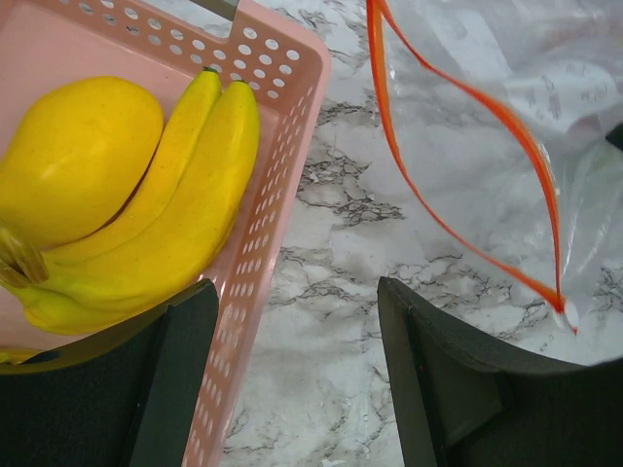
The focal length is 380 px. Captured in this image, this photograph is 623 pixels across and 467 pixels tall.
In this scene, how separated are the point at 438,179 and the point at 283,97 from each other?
0.169 m

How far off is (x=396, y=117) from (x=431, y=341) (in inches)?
12.19

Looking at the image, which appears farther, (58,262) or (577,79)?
(577,79)

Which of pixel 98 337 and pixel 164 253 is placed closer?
pixel 98 337

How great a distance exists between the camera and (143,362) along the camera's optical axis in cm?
8.4

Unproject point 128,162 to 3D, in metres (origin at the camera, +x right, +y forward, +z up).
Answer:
(-0.110, 0.222, 0.044)

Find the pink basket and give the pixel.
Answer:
[283,175]

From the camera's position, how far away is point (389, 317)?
128mm

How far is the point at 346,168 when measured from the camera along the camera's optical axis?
330 millimetres

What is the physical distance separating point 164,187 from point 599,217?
18.80 inches

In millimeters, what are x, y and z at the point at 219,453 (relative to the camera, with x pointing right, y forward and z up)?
(-46, 184, -104)

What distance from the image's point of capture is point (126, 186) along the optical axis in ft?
0.742

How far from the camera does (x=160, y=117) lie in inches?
9.52

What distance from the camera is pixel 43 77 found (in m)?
0.253

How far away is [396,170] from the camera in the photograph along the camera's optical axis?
34.9cm

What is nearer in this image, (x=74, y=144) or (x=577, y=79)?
(x=74, y=144)

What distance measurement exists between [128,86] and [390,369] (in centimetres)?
21.8

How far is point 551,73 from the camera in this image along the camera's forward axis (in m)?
0.454
